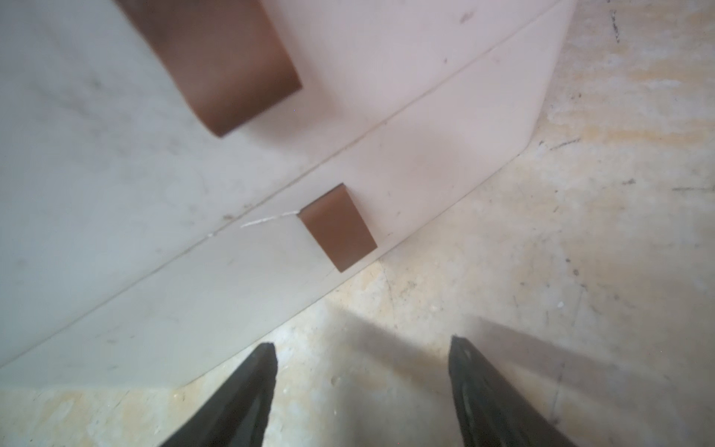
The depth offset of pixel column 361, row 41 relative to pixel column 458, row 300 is -55 mm.
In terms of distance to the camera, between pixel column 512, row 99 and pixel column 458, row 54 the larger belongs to pixel column 512, row 99.
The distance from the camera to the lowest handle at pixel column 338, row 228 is 98 mm.
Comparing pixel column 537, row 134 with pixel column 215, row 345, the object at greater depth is pixel column 537, row 134.
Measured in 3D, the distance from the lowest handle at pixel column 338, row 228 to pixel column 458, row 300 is 68 mm.
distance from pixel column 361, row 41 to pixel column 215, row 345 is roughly 134 mm
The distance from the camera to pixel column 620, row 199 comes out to 123 mm.
